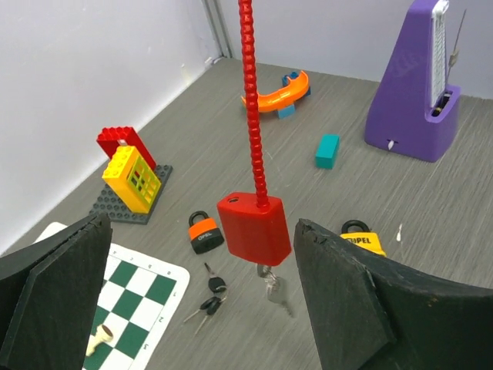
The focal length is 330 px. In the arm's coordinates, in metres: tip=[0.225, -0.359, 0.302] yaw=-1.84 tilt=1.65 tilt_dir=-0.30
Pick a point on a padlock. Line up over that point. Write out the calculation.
Padlock: at (206, 235)
Where the gripper would land: below the picture
Gap right in the picture: about -0.082 m
Gap up in the picture: about 0.194 m
Picture right, in the arm's axes = (cos(yaw), sin(yaw)) = (cos(-1.84), sin(-1.84)) = (-0.266, -0.964)
Picture up, in the arm's axes = (-sin(yaw), cos(yaw)) = (0.964, -0.266)
Move = gap right * picture right + gap up * picture up = -0.082 * (-0.266, -0.964) + 0.194 * (0.964, -0.266) = (0.209, 0.027) m
Goal = tip + move = (0.225, -0.359) + (0.209, 0.027) = (0.434, -0.332) m
Distance to move = sqrt(0.209^2 + 0.027^2) = 0.211 m
Lined up before the move (within 0.02 m)? 0.211 >= 0.02, so no
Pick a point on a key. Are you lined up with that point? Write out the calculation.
Key: at (217, 285)
Where the gripper would land: below the picture
Gap right in the picture: about -0.072 m
Gap up in the picture: about 0.124 m
Picture right, in the arm's axes = (cos(yaw), sin(yaw)) = (cos(-1.84), sin(-1.84)) = (-0.266, -0.964)
Picture up, in the arm's axes = (-sin(yaw), cos(yaw)) = (0.964, -0.266)
Move = gap right * picture right + gap up * picture up = -0.072 * (-0.266, -0.964) + 0.124 * (0.964, -0.266) = (0.139, 0.036) m
Goal = tip + move = (0.225, -0.359) + (0.139, 0.036) = (0.364, -0.323) m
Distance to move = sqrt(0.139^2 + 0.036^2) = 0.144 m
Lined up (within 0.02 m)? 0.144 >= 0.02, so no
